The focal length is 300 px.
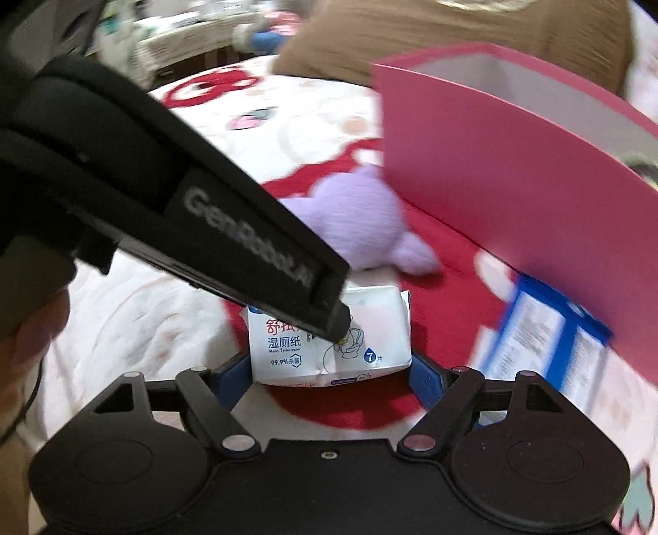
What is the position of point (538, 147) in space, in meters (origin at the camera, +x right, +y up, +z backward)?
(0.115, 0.075, -0.127)

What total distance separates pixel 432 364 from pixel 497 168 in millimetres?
129

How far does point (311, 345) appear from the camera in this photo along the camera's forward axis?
0.423ft

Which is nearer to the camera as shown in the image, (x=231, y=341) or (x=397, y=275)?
(x=231, y=341)

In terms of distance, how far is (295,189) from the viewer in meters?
0.275

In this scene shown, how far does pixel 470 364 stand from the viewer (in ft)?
0.545

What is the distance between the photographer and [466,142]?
16.5 centimetres

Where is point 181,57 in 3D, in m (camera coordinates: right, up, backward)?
(-0.575, 0.887, -0.848)

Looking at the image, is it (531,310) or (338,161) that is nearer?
(531,310)

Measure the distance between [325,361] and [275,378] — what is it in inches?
0.89

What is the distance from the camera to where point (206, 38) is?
0.835 m

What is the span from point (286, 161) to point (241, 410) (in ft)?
0.849

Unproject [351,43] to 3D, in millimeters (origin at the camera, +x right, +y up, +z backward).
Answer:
(38, 408, -399)

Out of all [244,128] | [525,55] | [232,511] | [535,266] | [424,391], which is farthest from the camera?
[244,128]

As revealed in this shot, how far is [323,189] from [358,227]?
0.048 m

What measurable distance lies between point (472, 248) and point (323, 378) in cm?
16.1

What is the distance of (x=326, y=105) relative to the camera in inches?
16.04

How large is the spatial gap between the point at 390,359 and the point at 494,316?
0.331 feet

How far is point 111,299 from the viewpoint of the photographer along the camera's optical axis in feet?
0.670

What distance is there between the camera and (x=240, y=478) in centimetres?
4.7

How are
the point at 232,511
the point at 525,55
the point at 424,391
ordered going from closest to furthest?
the point at 232,511 < the point at 424,391 < the point at 525,55

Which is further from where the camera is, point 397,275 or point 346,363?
point 397,275

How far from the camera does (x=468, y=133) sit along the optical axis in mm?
159
